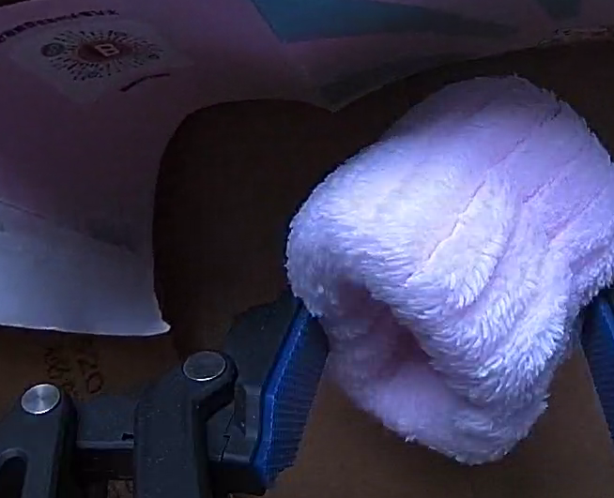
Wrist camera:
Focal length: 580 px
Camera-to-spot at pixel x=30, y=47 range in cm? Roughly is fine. 9 centimetres
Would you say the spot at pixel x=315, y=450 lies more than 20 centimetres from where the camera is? no
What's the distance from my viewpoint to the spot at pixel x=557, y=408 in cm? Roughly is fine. 16 centimetres
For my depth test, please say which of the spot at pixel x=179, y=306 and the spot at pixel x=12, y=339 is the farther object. the spot at pixel x=179, y=306
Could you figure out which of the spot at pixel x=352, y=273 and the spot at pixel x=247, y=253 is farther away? the spot at pixel x=247, y=253
